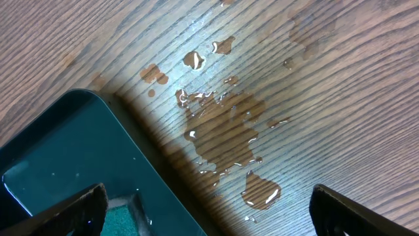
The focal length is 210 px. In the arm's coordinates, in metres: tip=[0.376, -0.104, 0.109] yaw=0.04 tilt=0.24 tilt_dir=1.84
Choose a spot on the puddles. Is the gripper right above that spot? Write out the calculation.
Puddles: pixel (223, 132)
Where the gripper would land: (214, 130)
Offset right in the image ≈ 0.008 m
Offset up in the image ≈ -0.001 m
Image right, in the arm's axes = (cos(yaw), sin(yaw)) = (cos(0.04), sin(0.04)) = (0.999, 0.040)
Image up, in the arm's axes = (-sin(yaw), cos(yaw)) = (-0.040, 0.999)
Move = offset right · image right + offset up · image up = 0.008 · (0.999, 0.040) + (-0.001) · (-0.040, 0.999) = (0.008, -0.001) m
Goal = tip + move = (0.376, -0.104) + (0.008, -0.001) = (0.384, -0.105) m
Distance to move = √(0.008² + (-0.001)²) = 0.008 m
Lined up (within 0.02 m)? 0.008 < 0.02, so yes
